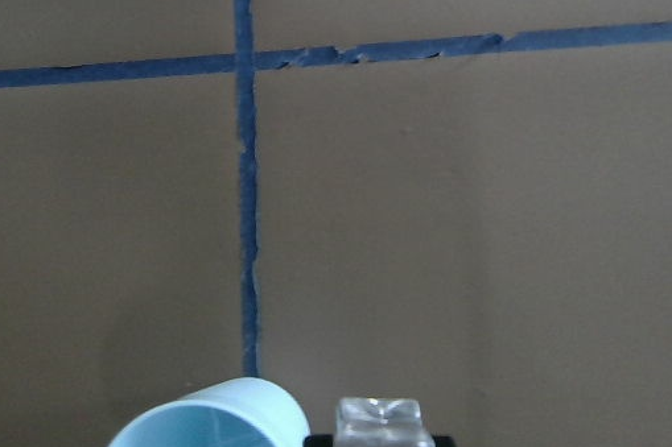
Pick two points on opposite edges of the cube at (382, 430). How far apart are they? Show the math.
Real size ~ 2.2 cm
Edge pixels: (336, 430), (427, 430)
Size in the image = 427 - 336 = 91 px
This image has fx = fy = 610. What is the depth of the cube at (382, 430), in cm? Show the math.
Depth = focal length * real size / size in the image = 610 * 2.2 / 91 = 14.7 cm
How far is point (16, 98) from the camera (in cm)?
32.8
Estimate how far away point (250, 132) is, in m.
0.310
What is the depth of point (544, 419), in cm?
27.6
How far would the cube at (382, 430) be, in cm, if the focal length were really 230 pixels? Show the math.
Depth = focal length * real size / size in the image = 230 * 2.2 / 91 = 5.6 cm
